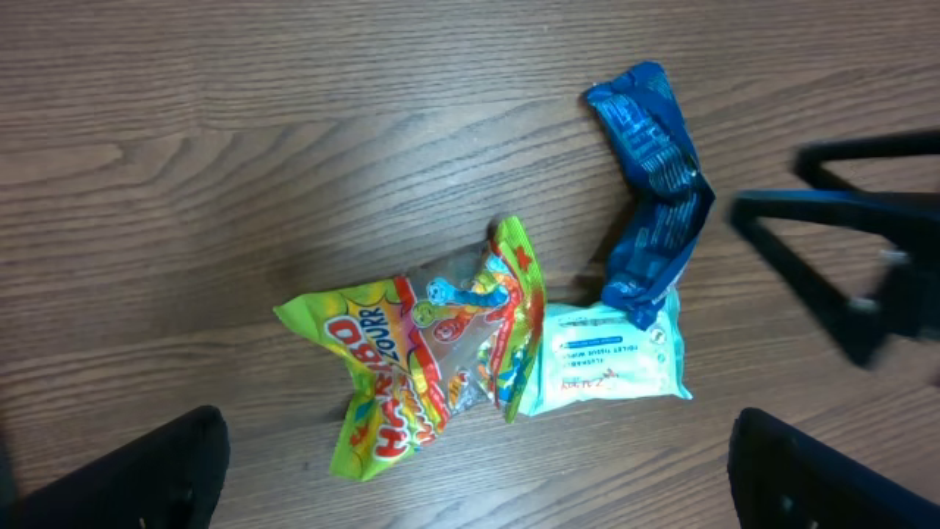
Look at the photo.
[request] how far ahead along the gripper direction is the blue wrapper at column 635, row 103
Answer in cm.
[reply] Looks like 26.2 cm.
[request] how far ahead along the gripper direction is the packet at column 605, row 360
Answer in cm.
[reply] Looks like 19.9 cm.
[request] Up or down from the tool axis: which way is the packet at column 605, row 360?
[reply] For pointing at the packet at column 605, row 360, the required vertical shift in the end effector's frame is down.
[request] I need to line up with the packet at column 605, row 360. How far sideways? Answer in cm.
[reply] That's 9.3 cm to the right.
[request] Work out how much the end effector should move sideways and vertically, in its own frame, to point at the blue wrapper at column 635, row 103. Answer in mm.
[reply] Shift 109 mm to the right and 30 mm up.
